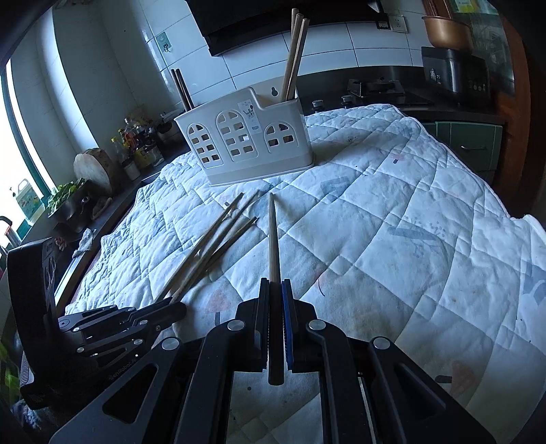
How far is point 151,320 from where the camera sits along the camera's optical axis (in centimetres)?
14.5

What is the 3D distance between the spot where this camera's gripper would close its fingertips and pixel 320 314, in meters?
0.05

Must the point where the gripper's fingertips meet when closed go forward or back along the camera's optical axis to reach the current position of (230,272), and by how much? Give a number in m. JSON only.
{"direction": "forward", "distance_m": 0.076}

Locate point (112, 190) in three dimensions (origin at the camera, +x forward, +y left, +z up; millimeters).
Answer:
(749, 736, 195)

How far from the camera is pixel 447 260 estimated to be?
5.19 inches

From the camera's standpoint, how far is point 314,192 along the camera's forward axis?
0.843ft

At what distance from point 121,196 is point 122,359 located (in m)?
0.87

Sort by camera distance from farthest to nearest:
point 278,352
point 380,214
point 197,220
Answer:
point 197,220
point 380,214
point 278,352

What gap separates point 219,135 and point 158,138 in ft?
2.71

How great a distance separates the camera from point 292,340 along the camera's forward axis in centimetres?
7.5

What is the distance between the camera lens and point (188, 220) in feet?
1.00

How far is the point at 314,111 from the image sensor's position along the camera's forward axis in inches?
25.45

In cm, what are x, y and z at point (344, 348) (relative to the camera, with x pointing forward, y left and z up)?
(6.6, -2.7, -4.3)

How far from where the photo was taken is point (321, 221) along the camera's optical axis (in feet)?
0.71

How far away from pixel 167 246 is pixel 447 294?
0.33 metres

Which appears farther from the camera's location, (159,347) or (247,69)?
(247,69)

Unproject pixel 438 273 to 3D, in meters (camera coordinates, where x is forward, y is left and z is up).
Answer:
(0.129, -0.135, -0.033)

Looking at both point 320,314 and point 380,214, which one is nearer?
point 320,314

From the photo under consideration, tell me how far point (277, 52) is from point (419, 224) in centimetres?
107.7

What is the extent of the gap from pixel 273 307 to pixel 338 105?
2.516 ft

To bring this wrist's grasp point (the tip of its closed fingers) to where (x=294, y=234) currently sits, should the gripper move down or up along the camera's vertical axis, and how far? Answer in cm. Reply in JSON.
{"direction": "up", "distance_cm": 3.4}

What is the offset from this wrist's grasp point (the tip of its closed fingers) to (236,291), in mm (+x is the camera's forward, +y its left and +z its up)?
(56, 33, -17)

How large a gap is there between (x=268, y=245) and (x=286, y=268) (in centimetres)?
3.9

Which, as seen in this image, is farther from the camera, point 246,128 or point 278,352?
point 246,128

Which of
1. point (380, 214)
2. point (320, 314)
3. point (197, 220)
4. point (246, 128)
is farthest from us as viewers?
point (197, 220)

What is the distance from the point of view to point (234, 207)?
288mm

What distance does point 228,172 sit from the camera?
33.3 centimetres
